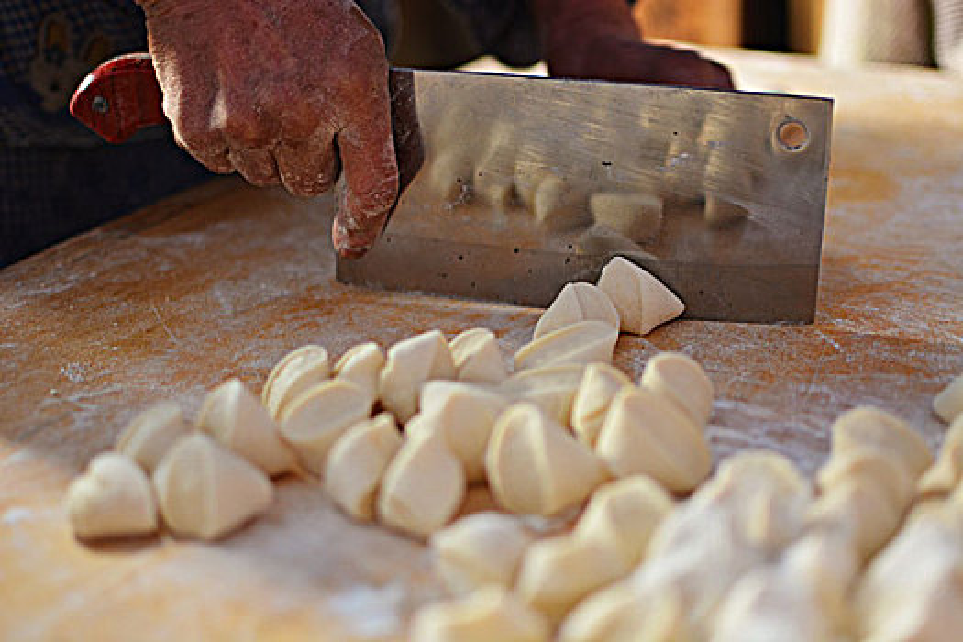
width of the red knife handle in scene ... 3 cm
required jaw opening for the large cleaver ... 10 cm
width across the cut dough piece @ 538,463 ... 4 cm
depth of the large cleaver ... 63 cm
